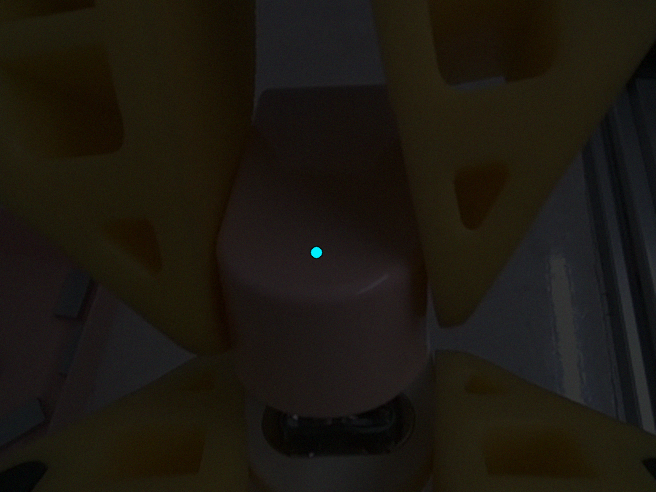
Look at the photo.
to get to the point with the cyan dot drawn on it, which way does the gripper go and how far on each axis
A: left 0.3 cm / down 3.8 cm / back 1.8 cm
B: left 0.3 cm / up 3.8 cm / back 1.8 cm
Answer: B
